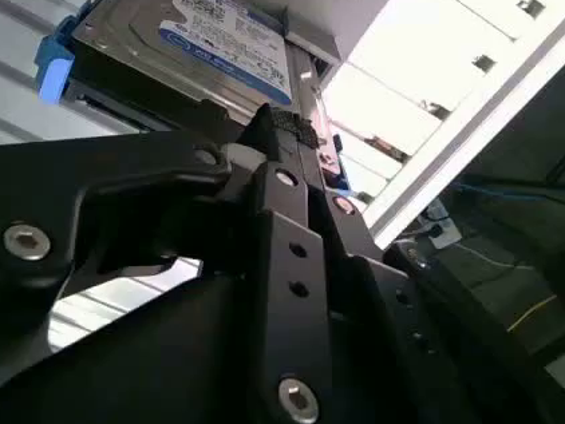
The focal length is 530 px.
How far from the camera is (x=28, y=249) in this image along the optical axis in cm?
6.9

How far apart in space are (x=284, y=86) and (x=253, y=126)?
7.3cm

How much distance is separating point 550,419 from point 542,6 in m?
0.29

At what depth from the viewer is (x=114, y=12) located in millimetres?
182

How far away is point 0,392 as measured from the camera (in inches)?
2.27

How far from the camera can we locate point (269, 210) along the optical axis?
4.10 inches

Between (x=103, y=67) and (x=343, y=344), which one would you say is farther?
(x=103, y=67)

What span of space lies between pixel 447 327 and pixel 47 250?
0.243 ft

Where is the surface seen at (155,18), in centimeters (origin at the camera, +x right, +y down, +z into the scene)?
(-4.9, -7.5, 19.8)

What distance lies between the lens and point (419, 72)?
13.17 inches

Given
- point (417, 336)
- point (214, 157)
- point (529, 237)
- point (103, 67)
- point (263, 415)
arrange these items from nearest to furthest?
point (263, 415) → point (417, 336) → point (214, 157) → point (103, 67) → point (529, 237)

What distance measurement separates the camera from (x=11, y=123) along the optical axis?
343 millimetres

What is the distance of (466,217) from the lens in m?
1.43

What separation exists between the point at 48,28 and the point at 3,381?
0.968 ft

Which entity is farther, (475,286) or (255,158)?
(475,286)

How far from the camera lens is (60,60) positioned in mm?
150

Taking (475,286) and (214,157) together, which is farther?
(475,286)

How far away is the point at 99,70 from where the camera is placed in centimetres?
16.3

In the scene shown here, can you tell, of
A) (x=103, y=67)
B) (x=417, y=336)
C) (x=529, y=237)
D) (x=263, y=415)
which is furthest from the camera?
(x=529, y=237)

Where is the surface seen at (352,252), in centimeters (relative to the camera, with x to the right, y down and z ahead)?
(1.4, 0.8, 11.0)

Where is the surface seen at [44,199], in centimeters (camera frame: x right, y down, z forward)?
(-3.6, -0.2, 7.7)

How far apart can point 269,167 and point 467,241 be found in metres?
1.46
